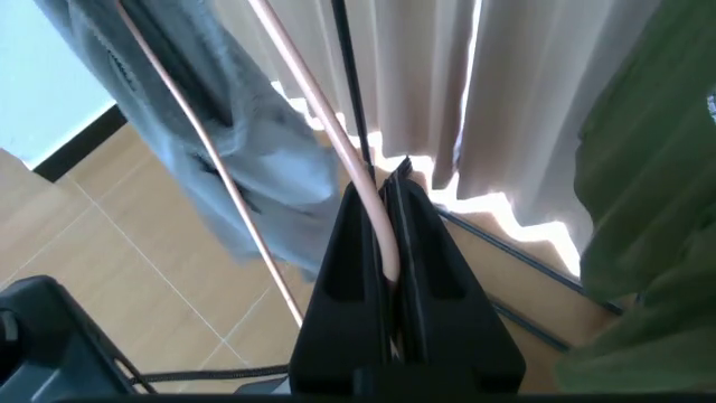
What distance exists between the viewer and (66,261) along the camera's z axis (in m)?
1.344

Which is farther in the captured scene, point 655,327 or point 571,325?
point 571,325

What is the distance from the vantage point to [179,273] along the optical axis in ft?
4.028

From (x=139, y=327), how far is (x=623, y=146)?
135.1 cm

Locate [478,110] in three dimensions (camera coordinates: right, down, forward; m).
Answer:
(0.259, -0.192, 0.752)

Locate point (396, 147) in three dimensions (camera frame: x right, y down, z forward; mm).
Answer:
(116, -151, 1002)

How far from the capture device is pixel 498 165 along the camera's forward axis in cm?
89.4

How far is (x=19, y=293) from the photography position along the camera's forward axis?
38.4cm

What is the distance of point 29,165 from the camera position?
5.043 ft

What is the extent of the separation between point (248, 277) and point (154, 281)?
34.9 centimetres

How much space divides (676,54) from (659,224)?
0.630 feet

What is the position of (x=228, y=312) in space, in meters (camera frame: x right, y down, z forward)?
(-0.394, 0.348, 1.125)

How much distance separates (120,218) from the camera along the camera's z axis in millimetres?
1399

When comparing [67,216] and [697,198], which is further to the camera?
[67,216]

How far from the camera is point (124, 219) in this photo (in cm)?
139.1

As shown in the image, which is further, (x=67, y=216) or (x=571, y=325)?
(x=67, y=216)

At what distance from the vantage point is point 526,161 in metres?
0.809

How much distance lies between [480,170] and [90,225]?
146.6 centimetres

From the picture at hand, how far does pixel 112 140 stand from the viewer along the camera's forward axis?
1630 millimetres

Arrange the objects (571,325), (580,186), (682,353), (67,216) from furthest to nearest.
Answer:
1. (67,216)
2. (571,325)
3. (580,186)
4. (682,353)

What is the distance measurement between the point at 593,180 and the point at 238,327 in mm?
997

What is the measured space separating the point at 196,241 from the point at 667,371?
127.9 centimetres

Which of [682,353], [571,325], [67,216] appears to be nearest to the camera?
[682,353]
